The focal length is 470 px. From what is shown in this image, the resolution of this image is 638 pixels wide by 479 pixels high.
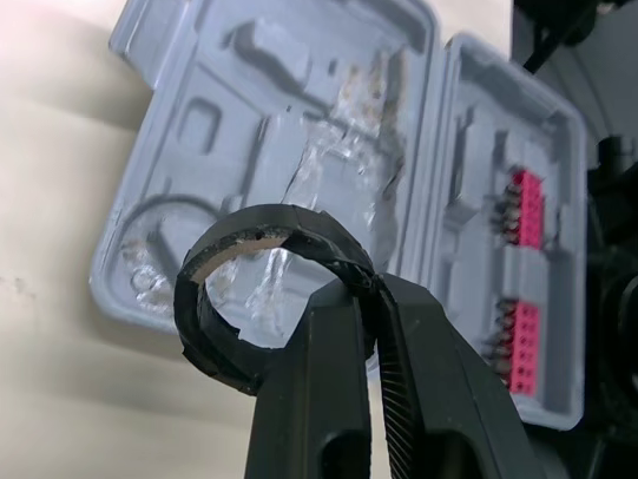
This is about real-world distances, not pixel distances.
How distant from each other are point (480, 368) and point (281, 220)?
0.042 meters

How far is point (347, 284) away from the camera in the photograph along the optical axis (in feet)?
0.289

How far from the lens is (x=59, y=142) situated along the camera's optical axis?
0.551 feet

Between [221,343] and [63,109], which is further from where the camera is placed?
[63,109]

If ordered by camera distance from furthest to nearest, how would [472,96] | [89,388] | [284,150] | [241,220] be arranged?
[472,96], [284,150], [89,388], [241,220]

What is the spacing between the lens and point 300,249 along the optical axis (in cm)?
8.5

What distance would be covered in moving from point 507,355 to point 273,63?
18.2 cm

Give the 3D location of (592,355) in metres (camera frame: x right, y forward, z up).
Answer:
(0.156, 0.256, -0.066)

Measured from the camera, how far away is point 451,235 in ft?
0.766

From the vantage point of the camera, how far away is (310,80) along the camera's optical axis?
211 millimetres

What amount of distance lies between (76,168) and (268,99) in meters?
0.081

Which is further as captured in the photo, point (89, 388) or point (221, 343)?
point (89, 388)

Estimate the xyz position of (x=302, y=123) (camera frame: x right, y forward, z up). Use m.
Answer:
(-0.007, 0.207, 0.051)

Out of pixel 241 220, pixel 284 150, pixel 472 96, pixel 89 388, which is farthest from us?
pixel 472 96

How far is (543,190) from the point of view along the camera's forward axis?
0.890 ft

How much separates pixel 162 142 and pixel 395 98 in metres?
0.121

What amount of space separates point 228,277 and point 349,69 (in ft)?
0.400

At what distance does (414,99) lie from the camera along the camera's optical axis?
23.7 cm

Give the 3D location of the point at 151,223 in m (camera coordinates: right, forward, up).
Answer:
(-0.059, 0.164, 0.006)

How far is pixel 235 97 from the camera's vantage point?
0.635 ft

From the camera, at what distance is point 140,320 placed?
0.152 meters

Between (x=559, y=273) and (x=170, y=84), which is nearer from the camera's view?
(x=170, y=84)

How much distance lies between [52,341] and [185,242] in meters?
0.054
